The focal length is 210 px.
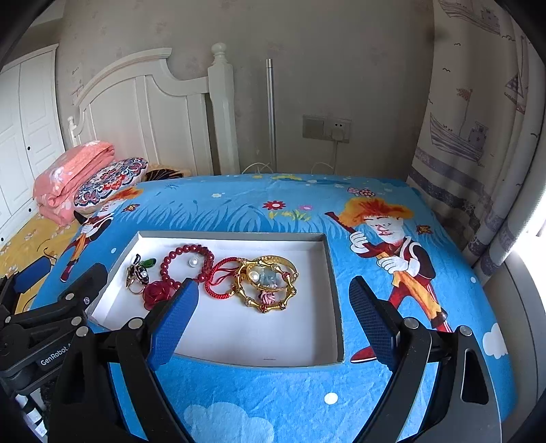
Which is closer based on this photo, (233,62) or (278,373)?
(278,373)

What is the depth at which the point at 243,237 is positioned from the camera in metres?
0.28

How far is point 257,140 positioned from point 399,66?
627 mm

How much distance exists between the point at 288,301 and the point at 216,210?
231 millimetres

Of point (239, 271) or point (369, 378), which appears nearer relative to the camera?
point (369, 378)

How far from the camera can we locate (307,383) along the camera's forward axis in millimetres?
155

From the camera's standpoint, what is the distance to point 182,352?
0.582ft

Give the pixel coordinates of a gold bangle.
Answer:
(270, 285)

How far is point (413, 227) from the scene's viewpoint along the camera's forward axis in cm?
33.0

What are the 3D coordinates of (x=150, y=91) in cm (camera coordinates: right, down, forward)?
(-56.9, -61.3, 69.4)

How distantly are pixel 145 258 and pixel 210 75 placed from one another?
67.8cm

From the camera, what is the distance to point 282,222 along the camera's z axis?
13.85 inches

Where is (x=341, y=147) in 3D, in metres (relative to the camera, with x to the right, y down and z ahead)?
(0.250, -0.290, 0.719)

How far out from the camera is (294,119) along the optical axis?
704 mm

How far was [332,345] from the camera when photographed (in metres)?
0.18

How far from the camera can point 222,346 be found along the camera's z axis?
0.19 m

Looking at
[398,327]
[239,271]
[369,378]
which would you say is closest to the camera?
[398,327]

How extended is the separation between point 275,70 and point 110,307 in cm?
80.9
